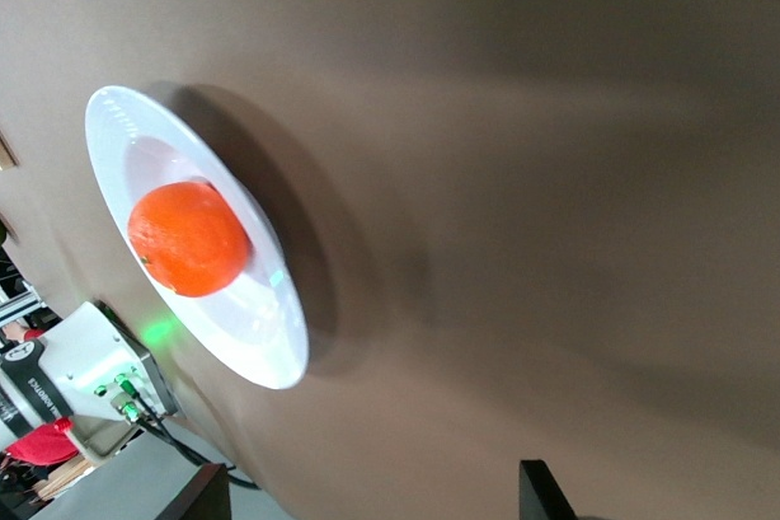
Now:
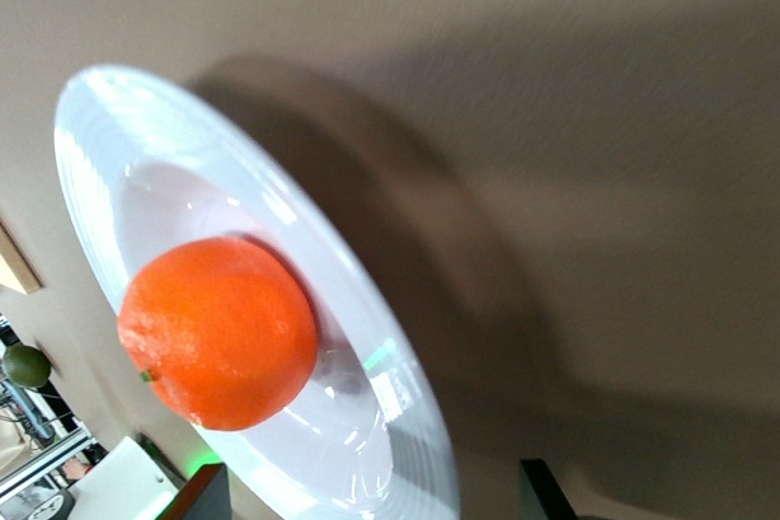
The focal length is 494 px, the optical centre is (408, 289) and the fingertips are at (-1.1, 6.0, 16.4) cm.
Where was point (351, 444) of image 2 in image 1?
[261, 314]
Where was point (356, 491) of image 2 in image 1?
[262, 341]
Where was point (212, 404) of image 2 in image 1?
[183, 281]
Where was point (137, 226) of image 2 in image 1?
[137, 171]
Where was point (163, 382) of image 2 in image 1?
[154, 265]
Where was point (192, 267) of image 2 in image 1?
[175, 201]
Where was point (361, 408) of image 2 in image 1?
[267, 293]
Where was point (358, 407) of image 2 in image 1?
[266, 292]
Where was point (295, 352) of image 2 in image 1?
[233, 258]
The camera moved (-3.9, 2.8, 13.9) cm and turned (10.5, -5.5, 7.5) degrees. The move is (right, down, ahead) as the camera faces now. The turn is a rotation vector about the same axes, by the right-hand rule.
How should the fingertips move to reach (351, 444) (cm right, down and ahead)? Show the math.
Match in image 1: (261, 314)
Lens distortion: small
Corrected for the turn = (261, 314) rotated by (-10.5, 5.5, -7.5) degrees = (318, 421)
Shift in x = 318 − 351 = -33 px
Pixels from centre = 318 − 408 = -90 px
Depth = (focal length × move right − pixels from centre × move ahead) ÷ shift = (494 × (-3.9) − (-90) × 13.9) ÷ (-33) = (-1926.6 − (-1251)) ÷ (-33) = -675.6 ÷ (-33) = 20.5 cm
Right of the camera = (x − centre x) × depth ÷ focal length = (351 − 408) × 20.5 ÷ 494 = -2.4 cm
Down from the camera = (y − centre y) × depth ÷ focal length = (444 − 289) × 20.5 ÷ 494 = 6.4 cm
From the fingertips = (right, down, depth) − fingertips = (-2.4, 6.4, 20.5) − (-1.1, 6.0, 16.4) = (-1.3, 0.4, 4.1) cm
Would closing now pinch that exact spot? no
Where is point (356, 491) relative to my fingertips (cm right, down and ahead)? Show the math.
Match in image 1: (262, 341)
Lens distortion: small
Corrected for the turn = (262, 341) rotated by (-10.5, 5.5, -7.5) degrees = (322, 449)
Shift in y = 449 − 491 = -42 px
Pixels from centre = 449 − 289 = 160 px
Depth = (focal length × move down − pixels from centre × move ahead) ÷ shift = (494 × 2.8 − 160 × 13.9) ÷ (-42) = (1383.2 − 2224) ÷ (-42) = -840.8 ÷ (-42) = 20.0 cm
Right of the camera = (x − centre x) × depth ÷ focal length = (356 − 408) × 20.0 ÷ 494 = -2.1 cm
Down from the camera = (y − centre y) × depth ÷ focal length = (491 − 289) × 20.0 ÷ 494 = 8.2 cm
From the fingertips = (right, down, depth) − fingertips = (-2.1, 8.2, 20.0) − (-1.1, 6.0, 16.4) = (-1.0, 2.2, 3.6) cm
Would closing now pinch that exact spot? no
